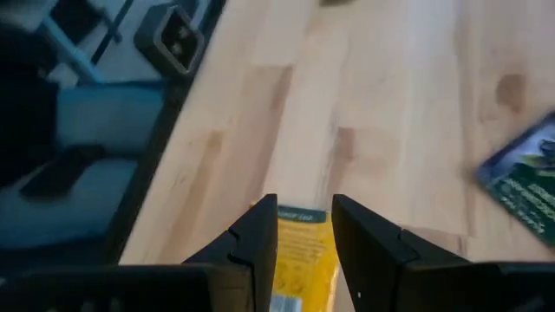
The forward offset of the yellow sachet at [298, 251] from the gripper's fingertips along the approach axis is 46 millimeters.
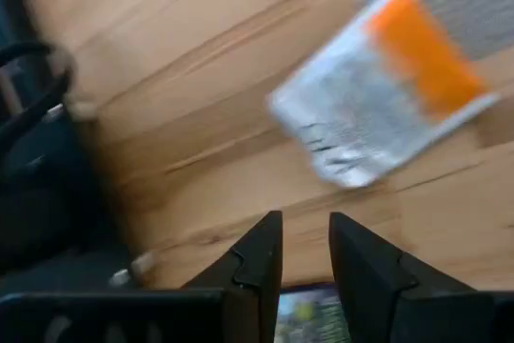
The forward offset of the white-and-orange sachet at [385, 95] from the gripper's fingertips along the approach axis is 47 millimeters.
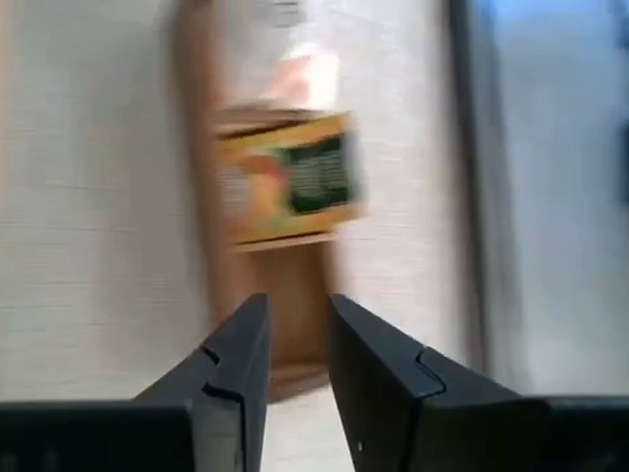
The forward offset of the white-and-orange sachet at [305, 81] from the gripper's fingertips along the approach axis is 160 millimeters.
